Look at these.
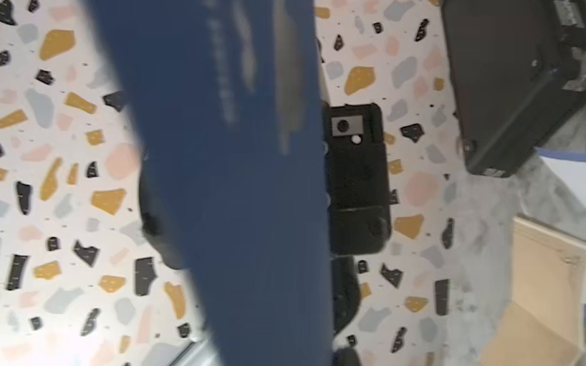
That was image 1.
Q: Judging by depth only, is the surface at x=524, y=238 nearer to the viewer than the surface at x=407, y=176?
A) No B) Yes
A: B
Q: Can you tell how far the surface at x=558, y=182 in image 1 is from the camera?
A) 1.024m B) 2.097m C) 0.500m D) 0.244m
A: C
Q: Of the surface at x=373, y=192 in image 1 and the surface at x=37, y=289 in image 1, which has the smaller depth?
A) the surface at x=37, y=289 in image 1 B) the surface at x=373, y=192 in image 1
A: B
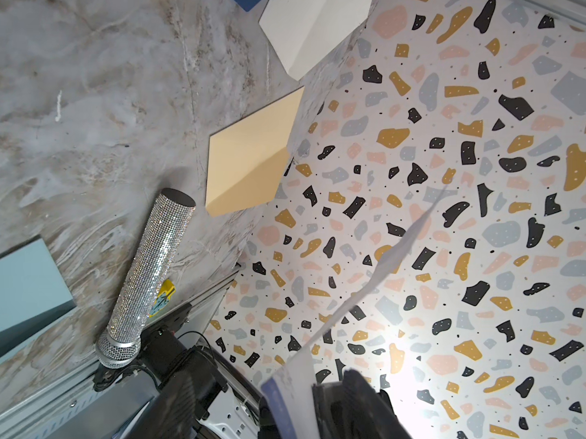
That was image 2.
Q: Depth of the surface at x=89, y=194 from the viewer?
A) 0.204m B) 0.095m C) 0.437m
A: A
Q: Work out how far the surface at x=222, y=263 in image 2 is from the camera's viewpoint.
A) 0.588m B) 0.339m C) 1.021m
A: A
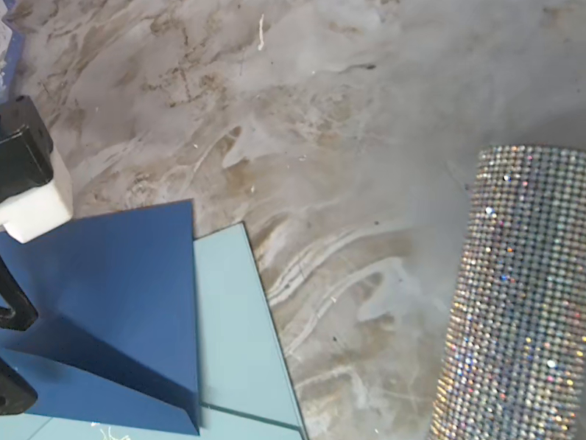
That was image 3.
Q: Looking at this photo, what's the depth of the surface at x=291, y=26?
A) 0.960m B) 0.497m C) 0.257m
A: C
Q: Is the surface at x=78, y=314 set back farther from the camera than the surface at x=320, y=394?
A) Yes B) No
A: A
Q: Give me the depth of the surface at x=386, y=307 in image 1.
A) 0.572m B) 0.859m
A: B
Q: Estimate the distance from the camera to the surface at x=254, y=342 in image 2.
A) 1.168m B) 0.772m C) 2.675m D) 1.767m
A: B
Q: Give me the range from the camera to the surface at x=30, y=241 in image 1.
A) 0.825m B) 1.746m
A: A
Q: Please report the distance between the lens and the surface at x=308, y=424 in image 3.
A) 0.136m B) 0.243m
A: B
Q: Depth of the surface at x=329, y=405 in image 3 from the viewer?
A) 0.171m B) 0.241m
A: B
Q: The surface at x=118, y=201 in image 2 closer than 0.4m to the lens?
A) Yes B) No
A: A
